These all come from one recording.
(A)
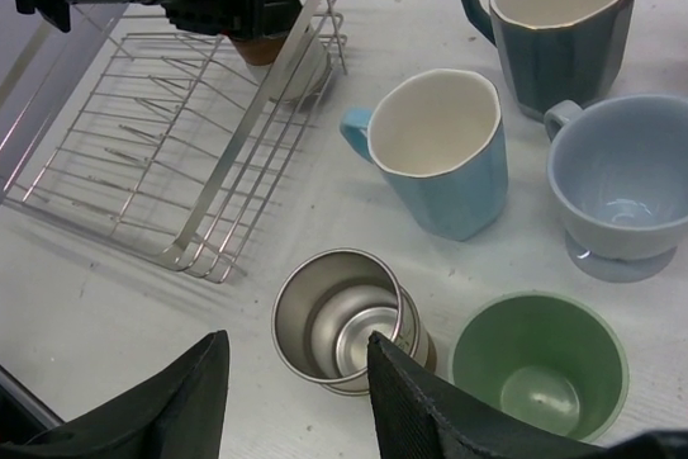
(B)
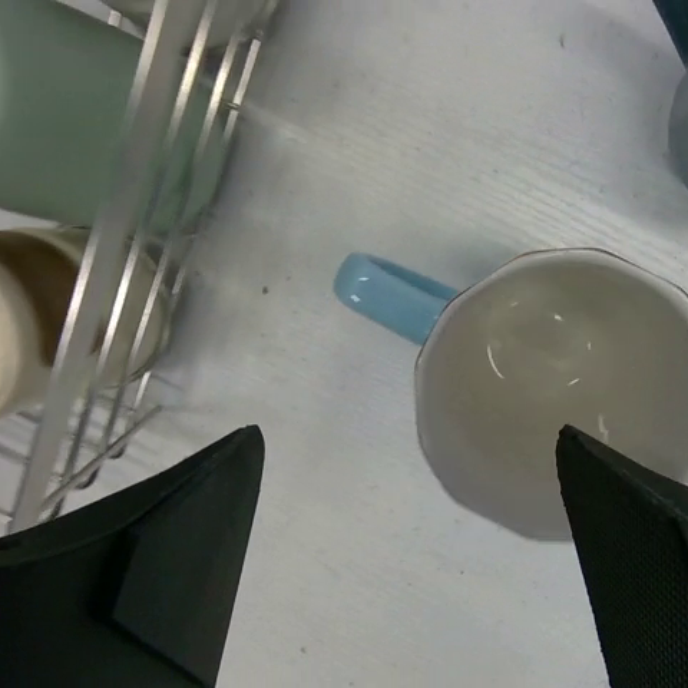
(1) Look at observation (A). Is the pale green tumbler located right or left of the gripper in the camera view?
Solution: right
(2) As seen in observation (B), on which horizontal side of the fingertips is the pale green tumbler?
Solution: left
